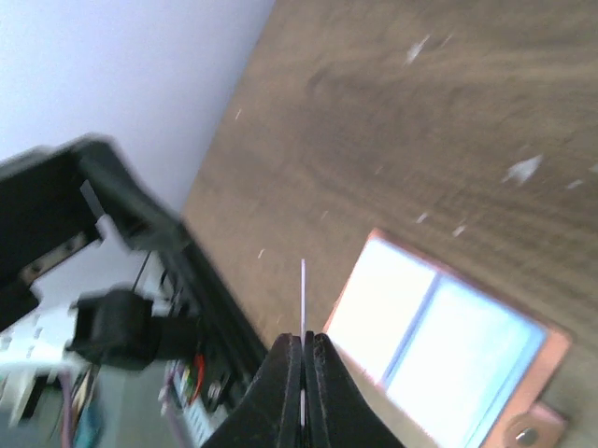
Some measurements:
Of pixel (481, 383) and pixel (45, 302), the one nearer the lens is pixel (481, 383).
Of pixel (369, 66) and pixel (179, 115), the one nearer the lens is pixel (369, 66).
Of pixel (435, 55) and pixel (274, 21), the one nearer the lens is pixel (435, 55).
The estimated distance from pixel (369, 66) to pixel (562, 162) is 0.219 meters.
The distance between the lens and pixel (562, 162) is 0.224 meters.
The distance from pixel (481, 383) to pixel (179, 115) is 0.613 meters.
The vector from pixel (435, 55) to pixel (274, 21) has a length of 0.348 meters.
